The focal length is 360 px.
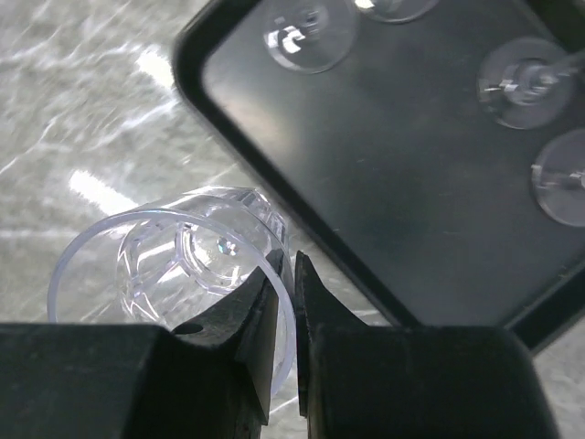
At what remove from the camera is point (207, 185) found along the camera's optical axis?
28.3 centimetres

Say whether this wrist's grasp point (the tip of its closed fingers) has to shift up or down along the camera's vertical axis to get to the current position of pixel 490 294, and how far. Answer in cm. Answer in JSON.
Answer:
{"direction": "down", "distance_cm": 4.1}

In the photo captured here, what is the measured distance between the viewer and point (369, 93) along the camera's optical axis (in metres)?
0.268

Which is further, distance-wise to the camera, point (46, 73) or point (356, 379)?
point (46, 73)

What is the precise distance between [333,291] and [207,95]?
18.0 cm

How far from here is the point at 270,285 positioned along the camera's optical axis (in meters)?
0.108

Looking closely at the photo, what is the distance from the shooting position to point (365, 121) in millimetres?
270

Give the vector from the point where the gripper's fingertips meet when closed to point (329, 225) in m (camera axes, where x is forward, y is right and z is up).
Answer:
(0.129, 0.029, 0.012)

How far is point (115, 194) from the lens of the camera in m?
0.287

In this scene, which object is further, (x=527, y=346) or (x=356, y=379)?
(x=527, y=346)

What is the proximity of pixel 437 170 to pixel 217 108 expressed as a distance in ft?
0.569

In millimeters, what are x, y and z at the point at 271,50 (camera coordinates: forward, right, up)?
(267, -21, 124)

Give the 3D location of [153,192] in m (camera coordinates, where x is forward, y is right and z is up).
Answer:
(0.285, -0.116, 0.020)

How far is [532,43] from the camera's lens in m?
0.255

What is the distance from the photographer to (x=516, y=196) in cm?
27.0

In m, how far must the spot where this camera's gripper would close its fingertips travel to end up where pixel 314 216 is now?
0.130

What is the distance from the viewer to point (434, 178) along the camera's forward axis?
0.272 meters

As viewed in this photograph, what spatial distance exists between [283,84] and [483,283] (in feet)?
0.709

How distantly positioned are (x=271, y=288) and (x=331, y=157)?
0.183 meters

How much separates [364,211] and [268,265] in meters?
0.166

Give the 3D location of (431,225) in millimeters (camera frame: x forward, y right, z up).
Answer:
(276, 102, -6)

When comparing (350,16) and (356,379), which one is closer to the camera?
(356,379)

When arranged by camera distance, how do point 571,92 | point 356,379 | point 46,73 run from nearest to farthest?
point 356,379 → point 571,92 → point 46,73

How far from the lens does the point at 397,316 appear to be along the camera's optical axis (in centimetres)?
27.2

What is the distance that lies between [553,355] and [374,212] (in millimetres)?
184

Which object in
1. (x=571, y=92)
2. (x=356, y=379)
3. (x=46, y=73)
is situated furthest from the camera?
(x=46, y=73)

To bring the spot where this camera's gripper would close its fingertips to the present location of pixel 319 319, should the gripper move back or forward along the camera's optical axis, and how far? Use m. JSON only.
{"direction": "back", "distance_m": 0.069}
